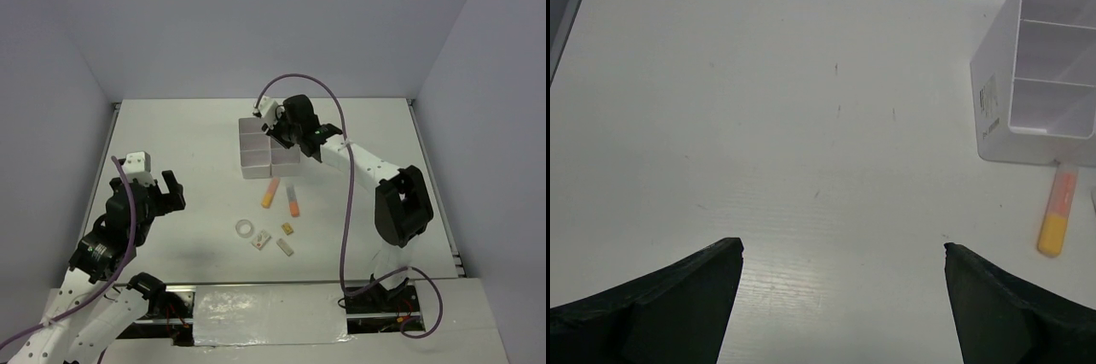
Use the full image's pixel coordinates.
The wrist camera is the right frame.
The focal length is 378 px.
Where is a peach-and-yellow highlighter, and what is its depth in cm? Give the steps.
Pixel: (1057, 215)
Edge pixels: (1046, 207), (1069, 213)
Size in pixels = √((1069 − 1046)² + (213 − 207)²) = 24 px
Real size ≈ 2.5 cm
Depth = focal length × real size ÷ size in pixels = 378 × 2.5 ÷ 24 = 39.4 cm
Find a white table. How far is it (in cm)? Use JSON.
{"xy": [790, 118], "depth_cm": 41.6}
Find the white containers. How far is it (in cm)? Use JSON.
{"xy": [995, 100], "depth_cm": 39.3}
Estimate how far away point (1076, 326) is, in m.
0.066
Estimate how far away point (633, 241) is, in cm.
35.7
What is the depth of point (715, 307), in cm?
12.3
